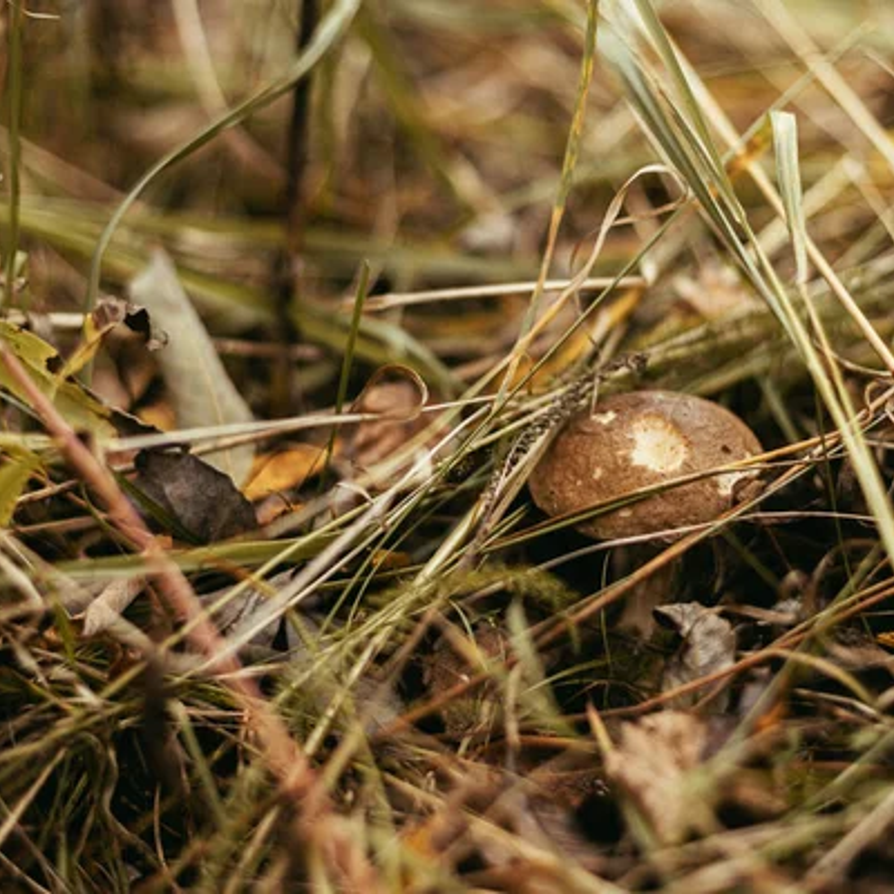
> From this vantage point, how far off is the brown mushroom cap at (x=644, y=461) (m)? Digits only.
0.336
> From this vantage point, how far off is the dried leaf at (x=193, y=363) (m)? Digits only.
0.390
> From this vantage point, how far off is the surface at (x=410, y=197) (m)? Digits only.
0.515
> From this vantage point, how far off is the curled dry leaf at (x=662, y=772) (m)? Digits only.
0.282
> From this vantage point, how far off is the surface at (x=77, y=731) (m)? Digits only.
0.307
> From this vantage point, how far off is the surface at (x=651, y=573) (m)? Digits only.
0.335
